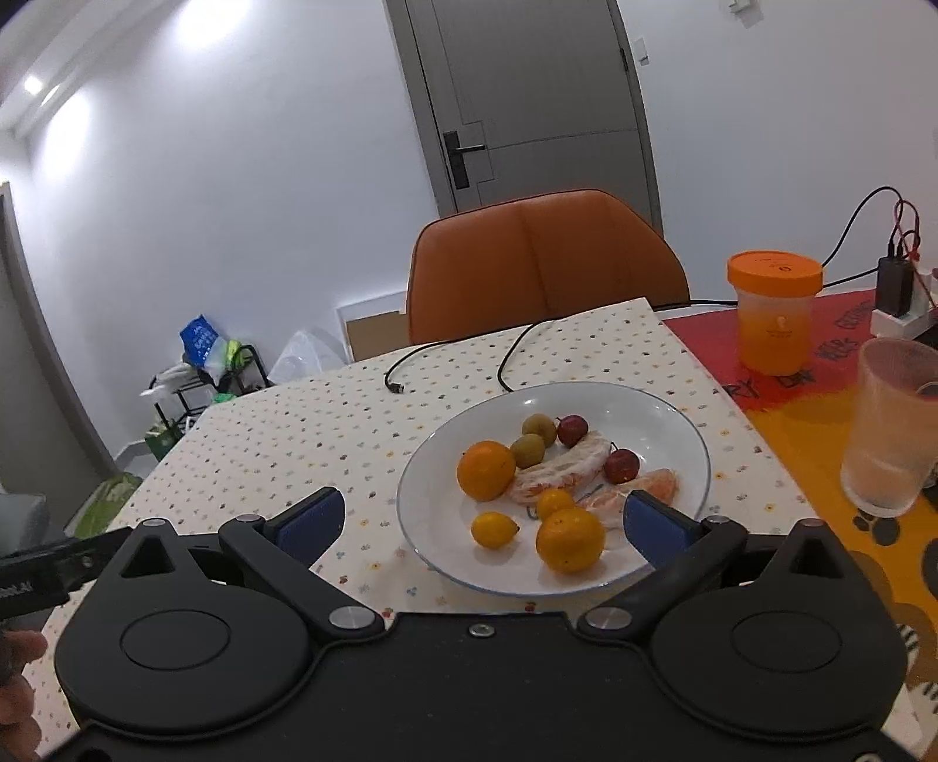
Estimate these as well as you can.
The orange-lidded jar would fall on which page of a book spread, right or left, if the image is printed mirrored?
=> left
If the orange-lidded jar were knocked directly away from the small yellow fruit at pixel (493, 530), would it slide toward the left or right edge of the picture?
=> right
